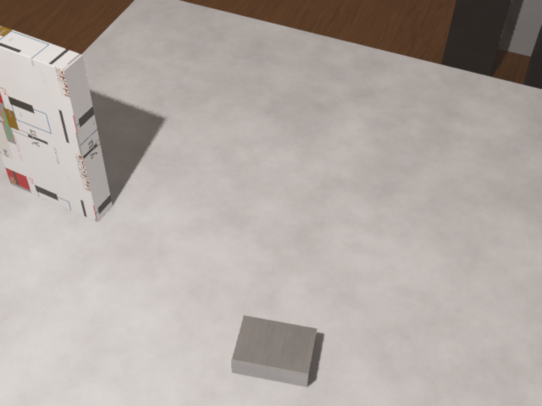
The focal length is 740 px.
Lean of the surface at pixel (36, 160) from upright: 0°
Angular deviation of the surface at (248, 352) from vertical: 90°
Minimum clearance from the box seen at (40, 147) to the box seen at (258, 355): 18 cm
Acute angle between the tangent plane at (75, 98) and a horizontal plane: 90°
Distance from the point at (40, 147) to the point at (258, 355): 27 cm
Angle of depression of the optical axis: 47°
